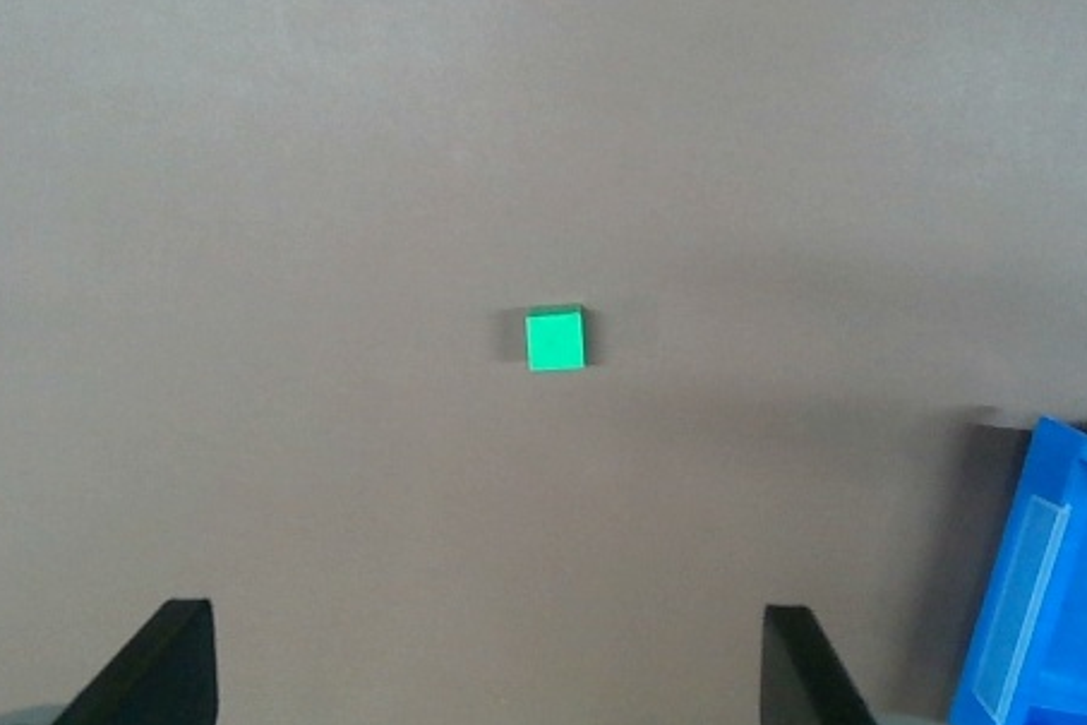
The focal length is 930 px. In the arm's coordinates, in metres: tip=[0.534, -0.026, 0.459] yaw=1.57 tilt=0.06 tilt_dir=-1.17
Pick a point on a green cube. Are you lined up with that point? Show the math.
Green cube: pixel (557, 339)
Spot straight below the gripper: (570, 334)
Error right in the picture ≈ -0.009 m
Error up in the picture ≈ -0.003 m
Picture right, in the arm's axes = (cos(yaw), sin(yaw)) = (cos(1.57), sin(1.57)) = (0.001, 1.000)
Picture up, in the arm's axes = (-sin(yaw), cos(yaw)) = (-1.000, 0.001)
Move = error right × picture right + error up × picture up = -0.009 × (0.001, 1.000) + (-0.003) × (-1.000, 0.001) = (0.003, -0.009) m
New position = tip + move = (0.534, -0.026) + (0.003, -0.009) = (0.537, -0.035) m
Length of the move = √(0.003² + (-0.009)²) = 0.009 m
Lined up (within 0.02 m)? 0.009 < 0.02, so yes
